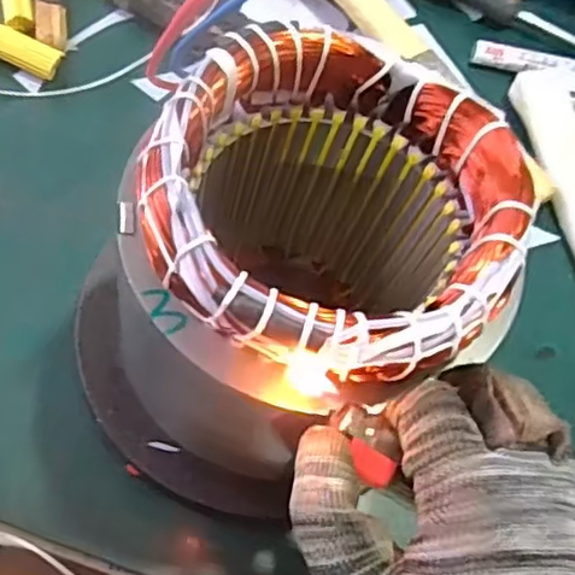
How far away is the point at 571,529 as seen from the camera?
23.4 centimetres

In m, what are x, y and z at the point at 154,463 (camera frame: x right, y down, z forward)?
(-0.069, 0.091, 0.362)

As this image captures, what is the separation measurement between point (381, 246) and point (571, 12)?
0.355 meters

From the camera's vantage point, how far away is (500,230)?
0.880ft

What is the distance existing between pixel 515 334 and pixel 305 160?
0.192 meters

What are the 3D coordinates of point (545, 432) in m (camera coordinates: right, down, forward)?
(0.077, 0.045, 0.239)

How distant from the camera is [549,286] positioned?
47.8 centimetres

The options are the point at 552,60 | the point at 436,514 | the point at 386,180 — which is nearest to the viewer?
the point at 436,514

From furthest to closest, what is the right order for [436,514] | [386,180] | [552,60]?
[552,60]
[386,180]
[436,514]

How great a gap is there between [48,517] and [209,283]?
18.8cm

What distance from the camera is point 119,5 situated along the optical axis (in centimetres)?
51.6

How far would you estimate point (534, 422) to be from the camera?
238mm

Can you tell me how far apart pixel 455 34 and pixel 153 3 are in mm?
228

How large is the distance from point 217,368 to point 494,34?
43.5cm

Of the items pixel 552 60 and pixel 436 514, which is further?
pixel 552 60

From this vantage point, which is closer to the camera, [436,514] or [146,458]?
[436,514]

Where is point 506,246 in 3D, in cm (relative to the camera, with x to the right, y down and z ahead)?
(7.1, -1.3, 26.4)

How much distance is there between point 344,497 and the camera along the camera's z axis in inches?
9.03

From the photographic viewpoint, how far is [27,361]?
0.385 m

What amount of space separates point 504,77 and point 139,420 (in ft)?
1.200

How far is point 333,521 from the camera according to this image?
226 millimetres

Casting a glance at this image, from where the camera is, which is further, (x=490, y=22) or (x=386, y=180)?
(x=490, y=22)

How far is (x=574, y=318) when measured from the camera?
471mm
